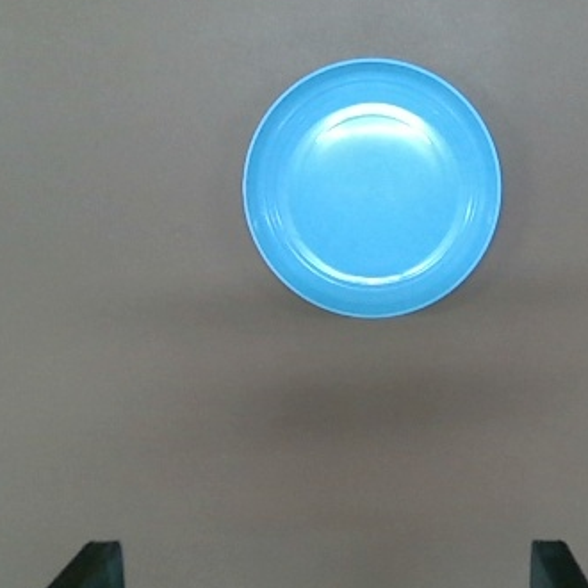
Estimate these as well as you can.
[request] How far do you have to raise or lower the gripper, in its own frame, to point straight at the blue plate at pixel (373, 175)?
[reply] up 12.2cm
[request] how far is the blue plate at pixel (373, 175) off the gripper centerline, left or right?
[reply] right 1.0cm
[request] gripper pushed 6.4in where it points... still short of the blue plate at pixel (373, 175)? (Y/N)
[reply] Y
